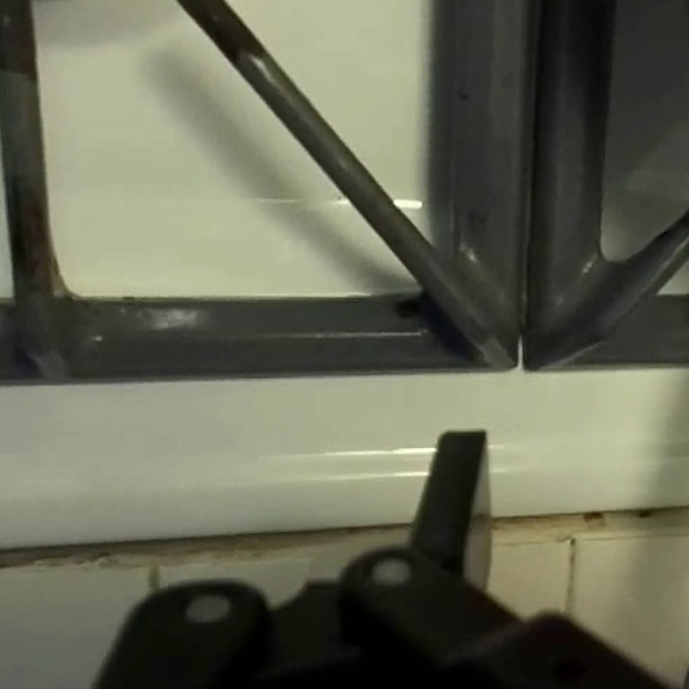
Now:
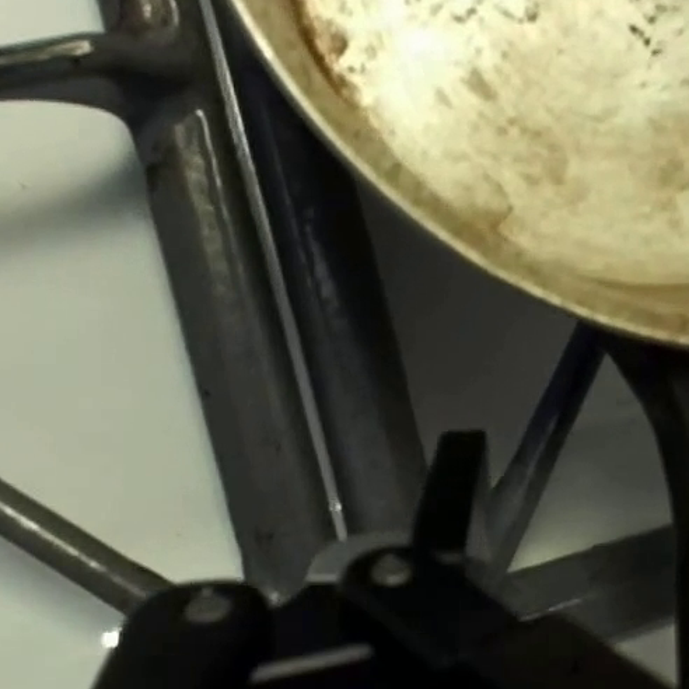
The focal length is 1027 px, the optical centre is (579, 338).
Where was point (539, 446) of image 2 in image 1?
out of view
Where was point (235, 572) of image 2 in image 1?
[420, 231]
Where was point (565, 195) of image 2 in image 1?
out of view
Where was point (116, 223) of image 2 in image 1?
out of view
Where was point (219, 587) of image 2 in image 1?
on the gripper
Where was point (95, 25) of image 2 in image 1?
out of view
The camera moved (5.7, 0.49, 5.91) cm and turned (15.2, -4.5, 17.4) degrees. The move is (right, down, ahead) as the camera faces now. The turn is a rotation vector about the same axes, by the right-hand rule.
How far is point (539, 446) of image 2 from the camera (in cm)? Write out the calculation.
Same point in image 1: out of view, so can't triangulate
Estimated depth ≈ 18.9 cm
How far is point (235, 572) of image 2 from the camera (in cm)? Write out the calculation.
Same point in image 1: (420, 231)
Lens distortion: small
Without the rotation = (420, 231) rotated by (-15.2, 4.5, -17.4) degrees = (516, 542)
Parallax in x = 516 − 235 = 281 px
Pixels from centre = 516 − 579 = -63 px
Depth = (focal length × move right − pixels from centre × move ahead) ÷ parallax = (1027 × 5.7 − (-63) × 5.91) ÷ 281 = (5853.9 − (-372.33)) ÷ 281 = 6226.23 ÷ 281 = 22.2 cm
